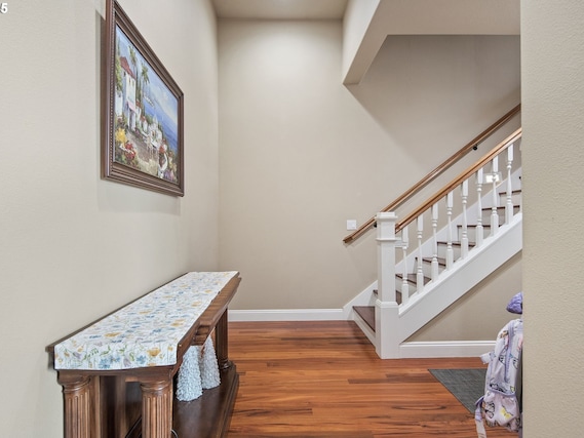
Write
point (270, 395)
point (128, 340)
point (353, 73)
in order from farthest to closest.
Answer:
point (353, 73)
point (270, 395)
point (128, 340)

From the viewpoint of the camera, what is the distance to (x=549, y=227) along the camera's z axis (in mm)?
827

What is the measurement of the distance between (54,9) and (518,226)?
2.99 m

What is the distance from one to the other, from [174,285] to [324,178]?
2.32 metres

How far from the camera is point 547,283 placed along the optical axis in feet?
2.73

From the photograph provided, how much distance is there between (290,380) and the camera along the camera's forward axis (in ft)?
7.54

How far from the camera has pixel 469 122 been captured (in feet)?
12.4

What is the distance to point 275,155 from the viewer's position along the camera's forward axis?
3731 millimetres

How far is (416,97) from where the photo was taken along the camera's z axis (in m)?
3.78

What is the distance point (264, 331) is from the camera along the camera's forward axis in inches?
131

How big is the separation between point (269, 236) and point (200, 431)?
2359 mm

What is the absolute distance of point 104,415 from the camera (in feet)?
3.88

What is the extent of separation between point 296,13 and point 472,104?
7.11 feet

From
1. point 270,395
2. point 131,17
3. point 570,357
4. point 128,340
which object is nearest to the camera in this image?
point 570,357

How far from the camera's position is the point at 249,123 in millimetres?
3721

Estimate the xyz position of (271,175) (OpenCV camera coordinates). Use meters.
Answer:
(-0.23, -0.47, 3.73)

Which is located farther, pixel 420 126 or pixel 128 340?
pixel 420 126

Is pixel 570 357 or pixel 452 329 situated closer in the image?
pixel 570 357

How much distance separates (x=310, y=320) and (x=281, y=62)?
112 inches

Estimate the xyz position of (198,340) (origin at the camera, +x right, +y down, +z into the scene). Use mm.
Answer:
(-321, 416, 1161)

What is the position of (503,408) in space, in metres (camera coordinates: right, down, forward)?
(0.84, 0.75, 1.36)

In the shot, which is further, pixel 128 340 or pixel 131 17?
pixel 131 17

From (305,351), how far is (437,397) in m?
1.07
